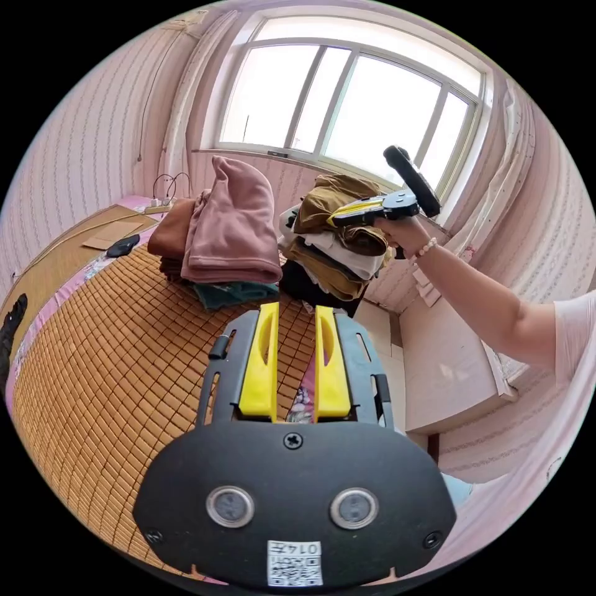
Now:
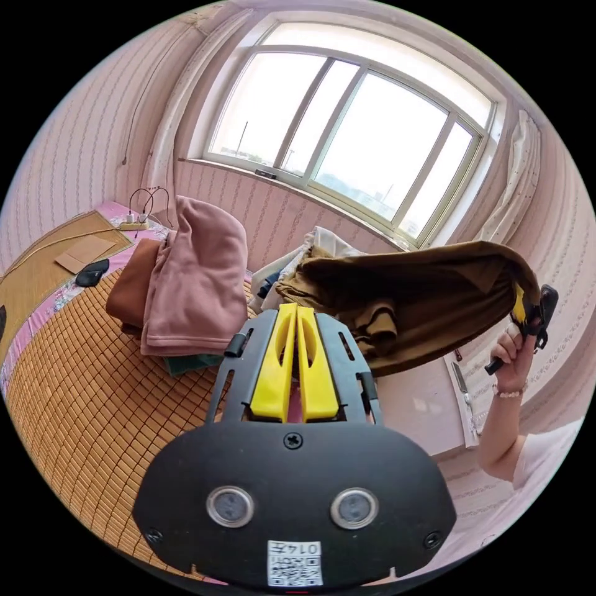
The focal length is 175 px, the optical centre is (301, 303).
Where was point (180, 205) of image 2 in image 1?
[218, 161]
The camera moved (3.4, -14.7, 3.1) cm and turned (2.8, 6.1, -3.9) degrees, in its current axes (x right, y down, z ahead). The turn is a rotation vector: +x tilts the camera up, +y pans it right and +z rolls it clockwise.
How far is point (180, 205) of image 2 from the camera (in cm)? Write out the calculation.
Same point in image 1: (218, 161)
Lens distortion: too large to triangulate
Estimated depth: about 27.9 cm
